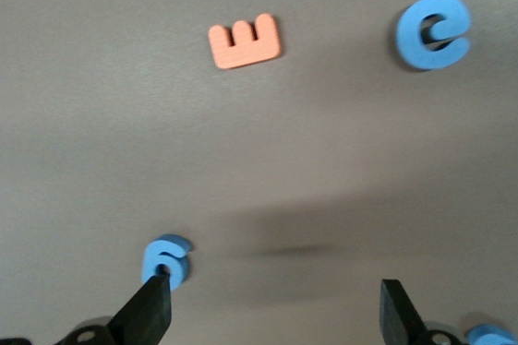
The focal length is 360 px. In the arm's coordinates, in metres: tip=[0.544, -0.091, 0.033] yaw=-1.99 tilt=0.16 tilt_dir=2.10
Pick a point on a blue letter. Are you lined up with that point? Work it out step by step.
Blue letter: at (450, 8)
Spot straight below the gripper: (286, 255)
Error right in the image ≈ 0.077 m
Error up in the image ≈ 0.127 m
Image right, in the arm's axes = (cos(yaw), sin(yaw)) = (cos(-1.99), sin(-1.99)) = (-0.407, -0.913)
Image up, in the arm's axes = (-sin(yaw), cos(yaw)) = (0.913, -0.407)
Move = error right × image right + error up × image up = 0.077 × (-0.407, -0.913) + 0.127 × (0.913, -0.407) = (0.085, -0.122) m
New position = tip + move = (0.544, -0.091) + (0.085, -0.122) = (0.629, -0.213) m
Length of the move = √(0.085² + (-0.122)²) = 0.149 m
Lined up (within 0.02 m)? 0.149 ≥ 0.02, so no
